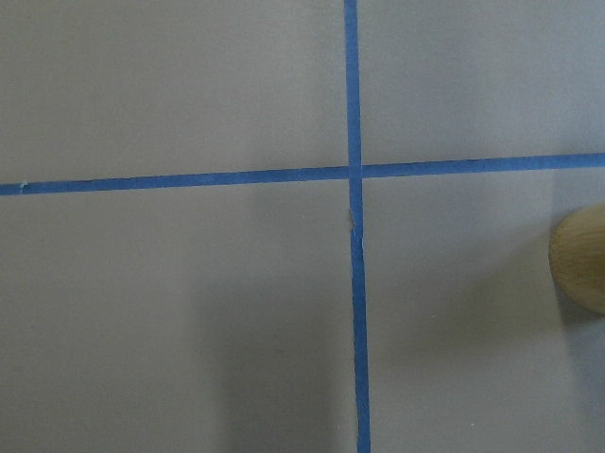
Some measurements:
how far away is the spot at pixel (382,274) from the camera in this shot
336 millimeters

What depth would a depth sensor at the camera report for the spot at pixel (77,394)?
361 millimeters

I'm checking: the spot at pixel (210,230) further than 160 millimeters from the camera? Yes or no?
yes

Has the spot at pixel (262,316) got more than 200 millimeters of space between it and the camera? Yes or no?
yes

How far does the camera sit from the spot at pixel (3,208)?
380 millimeters

